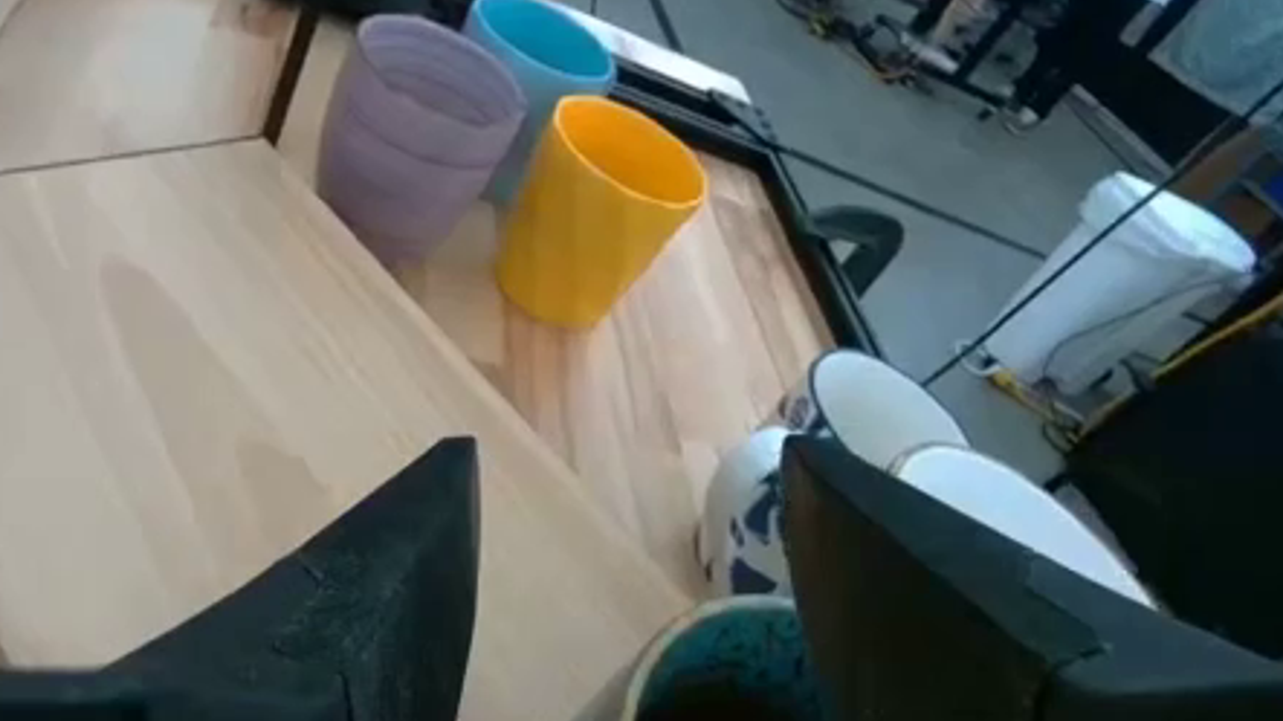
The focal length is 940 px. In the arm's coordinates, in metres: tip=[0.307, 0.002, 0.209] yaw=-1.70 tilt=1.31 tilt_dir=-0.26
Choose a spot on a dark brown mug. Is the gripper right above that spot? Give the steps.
Dark brown mug: pixel (748, 705)
Going straight down, the gripper lands: below the image
Error right in the image ≈ 0.085 m
Error up in the image ≈ 0.043 m
Image right, in the arm's axes = (cos(yaw), sin(yaw)) = (cos(-1.70), sin(-1.70)) = (-0.129, -0.992)
Image up, in the arm's axes = (-sin(yaw), cos(yaw)) = (0.992, -0.129)
Move = error right × image right + error up × image up = 0.085 × (-0.129, -0.992) + 0.043 × (0.992, -0.129) = (0.032, -0.090) m
Goal = tip + move = (0.307, 0.002) + (0.032, -0.090) = (0.339, -0.088) m
Distance to move = √(0.032² + (-0.090)²) = 0.096 m
Lined up (within 0.02 m)? 0.096 ≥ 0.02, so no
